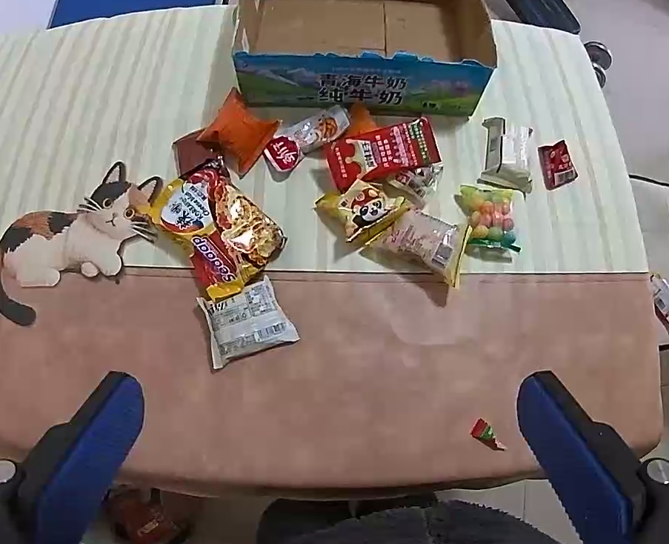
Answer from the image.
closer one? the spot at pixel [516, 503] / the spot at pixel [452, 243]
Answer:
The spot at pixel [452, 243].
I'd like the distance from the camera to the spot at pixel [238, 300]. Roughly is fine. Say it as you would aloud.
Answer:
Forty-nine centimetres.
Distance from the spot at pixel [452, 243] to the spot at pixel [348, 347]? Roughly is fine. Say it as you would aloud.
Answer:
Sixteen centimetres.
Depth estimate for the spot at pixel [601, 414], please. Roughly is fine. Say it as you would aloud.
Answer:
Forty-eight centimetres.
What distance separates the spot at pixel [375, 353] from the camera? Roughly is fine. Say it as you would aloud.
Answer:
Fifty centimetres.
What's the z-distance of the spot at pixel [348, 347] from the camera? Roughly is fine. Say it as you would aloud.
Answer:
Fifty centimetres.
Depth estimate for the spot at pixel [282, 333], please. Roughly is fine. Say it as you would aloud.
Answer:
Forty-nine centimetres.
